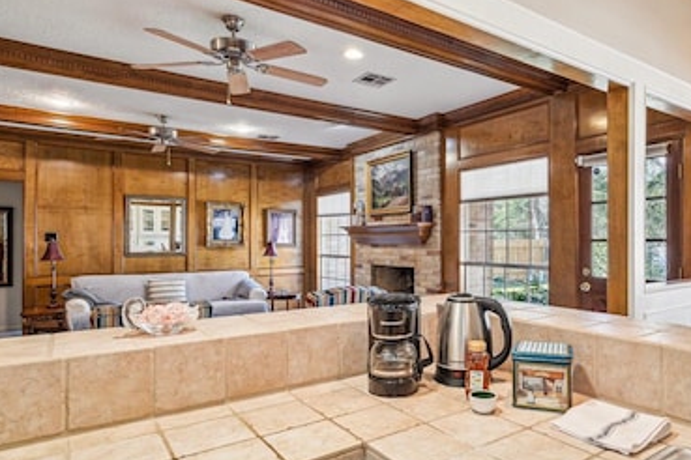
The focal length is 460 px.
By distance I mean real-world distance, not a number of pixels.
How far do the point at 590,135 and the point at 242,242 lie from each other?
574 centimetres

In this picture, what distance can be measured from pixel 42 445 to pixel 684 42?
3536 millimetres

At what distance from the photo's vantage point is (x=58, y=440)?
1203 mm

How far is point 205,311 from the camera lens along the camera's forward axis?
20.5 feet

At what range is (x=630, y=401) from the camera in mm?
1205

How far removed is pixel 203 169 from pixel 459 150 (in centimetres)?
447

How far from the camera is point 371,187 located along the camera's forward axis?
596cm

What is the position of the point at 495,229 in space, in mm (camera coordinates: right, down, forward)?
(1430, -5, 4172)

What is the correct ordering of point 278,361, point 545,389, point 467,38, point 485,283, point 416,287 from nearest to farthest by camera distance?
point 545,389 < point 278,361 < point 467,38 < point 485,283 < point 416,287

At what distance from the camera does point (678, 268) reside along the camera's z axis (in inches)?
117

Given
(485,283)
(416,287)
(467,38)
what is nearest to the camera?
(467,38)

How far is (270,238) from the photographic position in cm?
792

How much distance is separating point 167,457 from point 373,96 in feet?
12.2

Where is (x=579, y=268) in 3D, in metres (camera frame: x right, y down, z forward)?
(1.80, 0.30, 3.30)

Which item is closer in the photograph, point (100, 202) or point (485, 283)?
point (485, 283)

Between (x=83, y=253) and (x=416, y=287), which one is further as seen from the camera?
(x=83, y=253)

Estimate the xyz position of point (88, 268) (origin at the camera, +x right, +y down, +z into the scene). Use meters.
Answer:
(-3.37, 0.53, 6.86)

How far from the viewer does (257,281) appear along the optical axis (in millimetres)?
7887

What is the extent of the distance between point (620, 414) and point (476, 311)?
517mm

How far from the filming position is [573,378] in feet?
4.48

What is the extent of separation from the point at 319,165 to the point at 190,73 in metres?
3.96

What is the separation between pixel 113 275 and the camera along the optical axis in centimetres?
690
